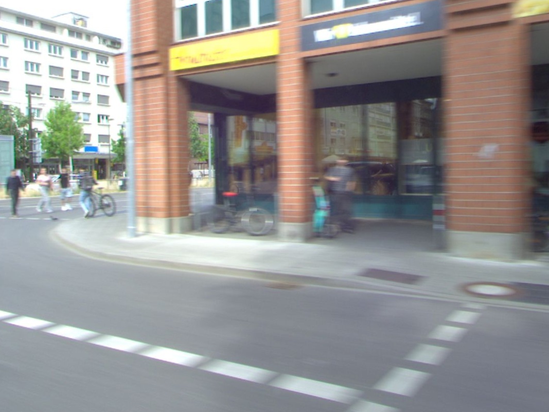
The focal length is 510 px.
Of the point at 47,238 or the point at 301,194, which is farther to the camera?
the point at 47,238

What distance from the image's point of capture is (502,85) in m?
7.96

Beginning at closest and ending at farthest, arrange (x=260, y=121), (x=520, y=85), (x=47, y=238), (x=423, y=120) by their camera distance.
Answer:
(x=520, y=85) < (x=47, y=238) < (x=260, y=121) < (x=423, y=120)

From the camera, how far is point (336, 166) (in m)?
11.5

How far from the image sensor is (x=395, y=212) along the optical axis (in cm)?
1336

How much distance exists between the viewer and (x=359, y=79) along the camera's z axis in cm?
1265

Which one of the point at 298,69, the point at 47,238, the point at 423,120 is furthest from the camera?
the point at 423,120

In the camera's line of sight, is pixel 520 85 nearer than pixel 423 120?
Yes

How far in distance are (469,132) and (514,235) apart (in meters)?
1.74

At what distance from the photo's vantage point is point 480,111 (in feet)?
26.7

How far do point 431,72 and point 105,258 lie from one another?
8331 millimetres

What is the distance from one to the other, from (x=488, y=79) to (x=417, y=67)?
3322 millimetres

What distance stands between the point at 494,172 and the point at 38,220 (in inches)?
568

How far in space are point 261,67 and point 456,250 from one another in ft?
18.2

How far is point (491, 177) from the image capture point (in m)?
8.14

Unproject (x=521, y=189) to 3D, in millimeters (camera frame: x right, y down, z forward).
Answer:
(4027, -264, 8167)

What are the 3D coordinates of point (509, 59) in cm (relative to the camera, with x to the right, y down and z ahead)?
(375, -223, 788)

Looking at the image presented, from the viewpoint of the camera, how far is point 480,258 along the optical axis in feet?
27.3

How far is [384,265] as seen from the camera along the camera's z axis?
8055 mm

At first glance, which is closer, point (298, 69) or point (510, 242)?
point (510, 242)

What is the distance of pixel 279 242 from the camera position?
1042 cm

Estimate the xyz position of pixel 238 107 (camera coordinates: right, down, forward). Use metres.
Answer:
(-1.03, -2.70, 14.25)

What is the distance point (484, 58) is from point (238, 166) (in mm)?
9138
